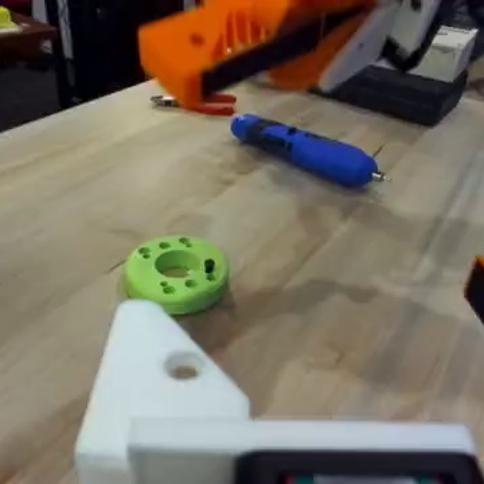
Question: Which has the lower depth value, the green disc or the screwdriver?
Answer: The closer one is the green disc.

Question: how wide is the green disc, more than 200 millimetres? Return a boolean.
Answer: false

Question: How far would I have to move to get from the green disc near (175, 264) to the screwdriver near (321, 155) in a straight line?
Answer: Best guess: 246 millimetres.

